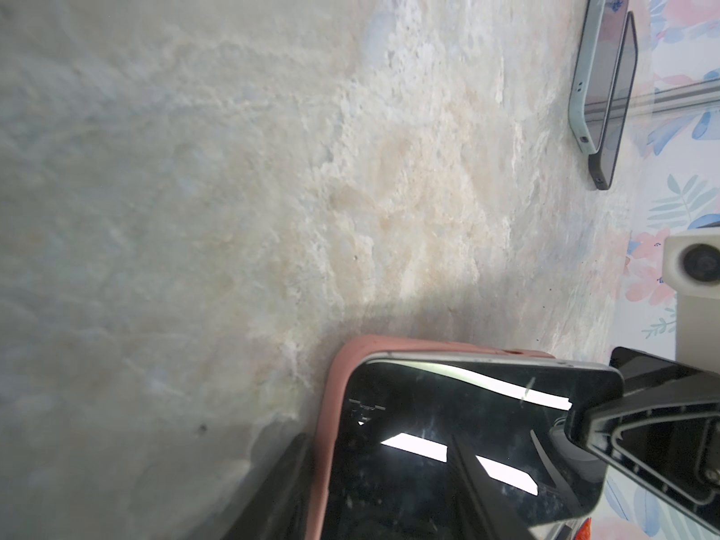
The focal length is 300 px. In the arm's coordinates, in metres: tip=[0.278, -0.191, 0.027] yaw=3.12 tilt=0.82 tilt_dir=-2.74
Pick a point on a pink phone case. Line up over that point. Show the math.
Pink phone case: at (364, 345)
Spot straight below the gripper: (371, 447)
Gap right in the picture ≈ 0.004 m
Gap up in the picture ≈ 0.028 m
Picture right, in the arm's axes = (cos(yaw), sin(yaw)) = (cos(3.12), sin(3.12)) = (-1.000, 0.022)
Picture up, in the arm's axes = (-sin(yaw), cos(yaw)) = (-0.022, -1.000)
Move = gap right · picture right + gap up · picture up = 0.004 · (-1.000, 0.022) + 0.028 · (-0.022, -1.000) = (-0.005, -0.028) m
Target = tip + move = (0.278, -0.191) + (-0.005, -0.028) = (0.273, -0.219) m
Distance to move = √((-0.005)² + (-0.028)²) = 0.028 m
Already lined up (within 0.02 m)? 0.028 ≥ 0.02, so no
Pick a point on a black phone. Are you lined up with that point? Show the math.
Black phone: at (502, 403)
Spot straight below the gripper: (371, 447)
Gap right in the picture ≈ 0.052 m
Gap up in the picture ≈ 0.000 m
Picture right, in the arm's axes = (cos(yaw), sin(yaw)) = (cos(3.12), sin(3.12)) = (-1.000, 0.022)
Picture up, in the arm's axes = (-sin(yaw), cos(yaw)) = (-0.022, -1.000)
Move = gap right · picture right + gap up · picture up = 0.052 · (-1.000, 0.022) + 0.000 · (-0.022, -1.000) = (-0.052, 0.001) m
Target = tip + move = (0.278, -0.191) + (-0.052, 0.001) = (0.226, -0.190) m
Distance to move = √((-0.052)² + 0.001²) = 0.052 m
Lined up (within 0.02 m)? 0.052 ≥ 0.02, so no
